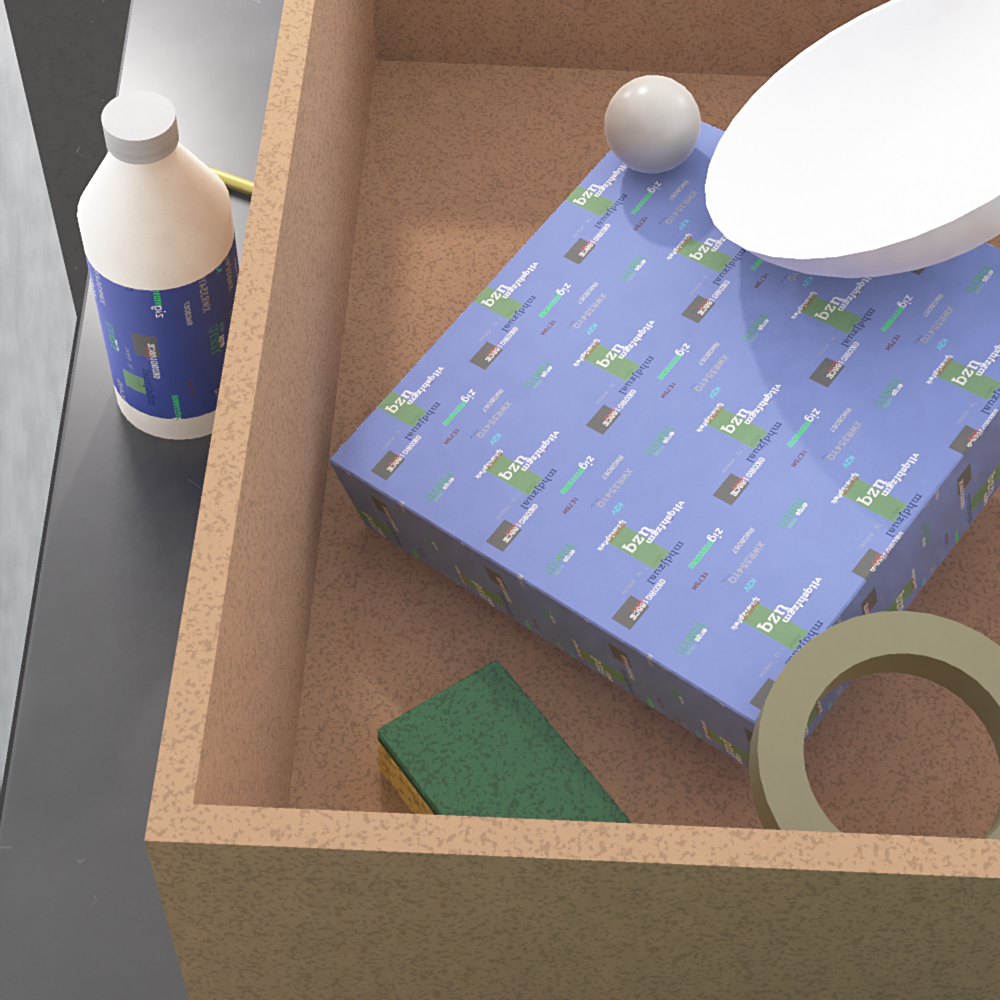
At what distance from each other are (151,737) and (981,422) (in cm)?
36.2

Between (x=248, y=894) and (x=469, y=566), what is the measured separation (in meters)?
0.267

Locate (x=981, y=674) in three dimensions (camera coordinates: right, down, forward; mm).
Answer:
(173, 63, 674)

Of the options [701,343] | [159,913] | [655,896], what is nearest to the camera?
[655,896]

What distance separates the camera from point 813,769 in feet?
2.560

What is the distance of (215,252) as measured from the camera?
803 millimetres

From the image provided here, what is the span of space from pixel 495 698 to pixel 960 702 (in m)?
0.202

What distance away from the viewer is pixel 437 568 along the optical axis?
824 millimetres

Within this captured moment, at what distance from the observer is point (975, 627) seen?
0.825 meters

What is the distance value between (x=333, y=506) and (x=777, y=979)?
13.96 inches

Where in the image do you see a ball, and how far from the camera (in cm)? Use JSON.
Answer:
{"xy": [652, 124], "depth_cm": 81.4}

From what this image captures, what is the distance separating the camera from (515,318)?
0.823m

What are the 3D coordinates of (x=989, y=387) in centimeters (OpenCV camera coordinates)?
(19.4, -4.5, 74.5)

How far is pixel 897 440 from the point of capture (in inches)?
29.21

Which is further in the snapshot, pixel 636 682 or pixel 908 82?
pixel 908 82

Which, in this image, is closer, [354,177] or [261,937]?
[261,937]

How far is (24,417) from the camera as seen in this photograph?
171.3cm

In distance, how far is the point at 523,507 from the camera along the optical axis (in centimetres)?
76.8
